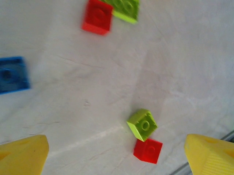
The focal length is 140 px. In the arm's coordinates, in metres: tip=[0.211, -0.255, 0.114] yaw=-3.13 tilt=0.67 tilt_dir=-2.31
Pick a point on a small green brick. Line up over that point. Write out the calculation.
Small green brick: at (142, 124)
Spot straight below the gripper: (78, 117)
Offset right in the image ≈ 0.083 m
Offset up in the image ≈ -0.015 m
Image right, in the arm's axes = (cos(yaw), sin(yaw)) = (cos(-3.13), sin(-3.13)) = (-1.000, -0.012)
Image up, in the arm's axes = (-sin(yaw), cos(yaw)) = (0.012, -1.000)
Move = offset right × image right + offset up × image up = 0.083 × (-1.000, -0.012) + (-0.015) × (0.012, -1.000) = (-0.083, 0.014) m
Target = tip + move = (0.211, -0.255) + (-0.083, 0.014) = (0.128, -0.241) m
Distance to move = √((-0.083)² + 0.014²) = 0.084 m
Lined up before the move (within 0.02 m)? 0.084 ≥ 0.02, so no
